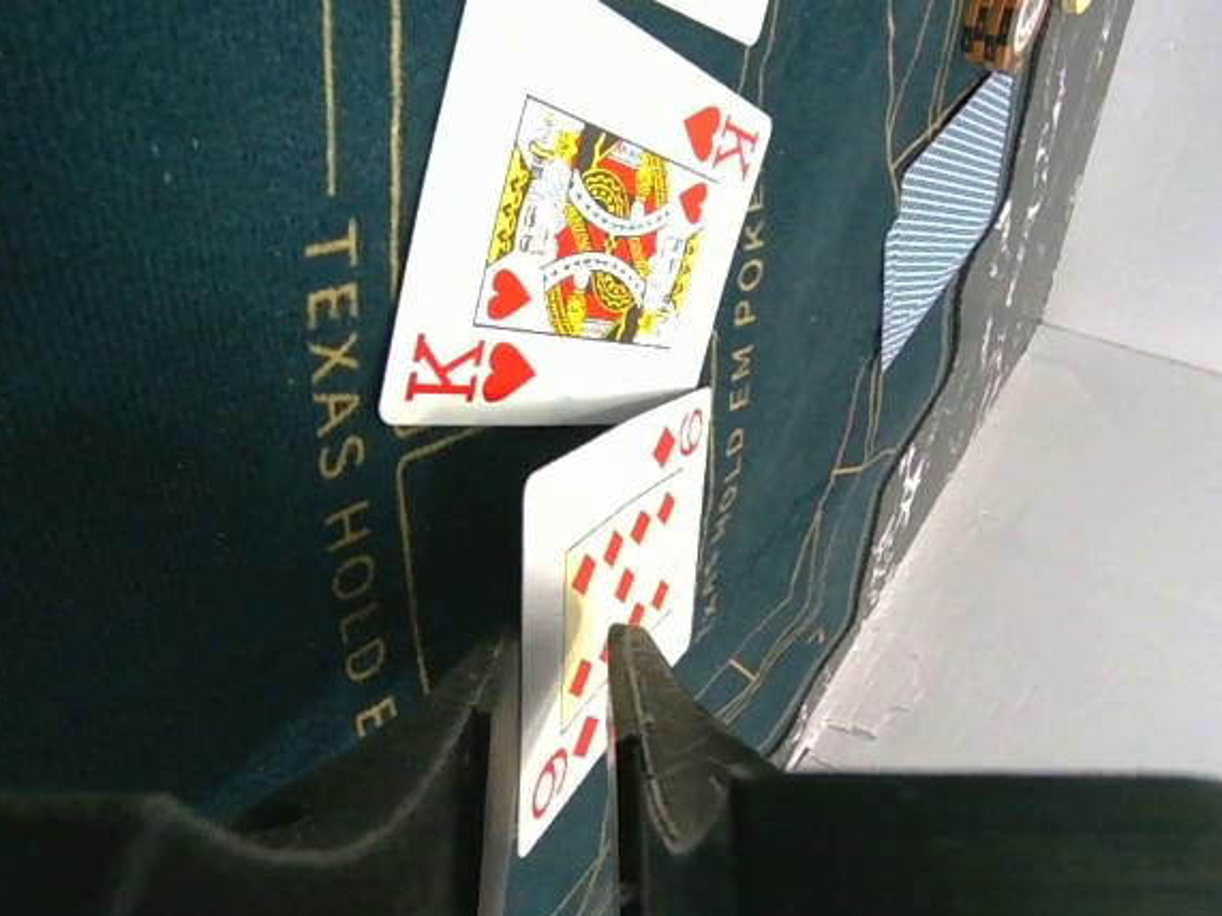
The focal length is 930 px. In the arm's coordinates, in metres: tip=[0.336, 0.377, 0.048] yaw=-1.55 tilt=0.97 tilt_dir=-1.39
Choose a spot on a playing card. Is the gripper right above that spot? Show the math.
Playing card: pixel (615, 497)
Going straight down, the gripper lands at: (530, 618)
Error right in the picture ≈ 0.029 m
Error up in the picture ≈ 0.003 m
Picture right, in the arm's axes = (cos(yaw), sin(yaw)) = (cos(-1.55), sin(-1.55)) = (0.021, -1.000)
Picture up, in the arm's axes = (-sin(yaw), cos(yaw)) = (1.000, 0.021)
Move = error right * picture right + error up * picture up = 0.029 * (0.021, -1.000) + 0.003 * (1.000, 0.021) = (0.004, -0.029) m
Target = tip + move = (0.336, 0.377) + (0.004, -0.029) = (0.340, 0.348) m
Length of the move = sqrt(0.004^2 + (-0.029)^2) = 0.029 m
Lined up (within 0.02 m)? 0.029 >= 0.02, so no
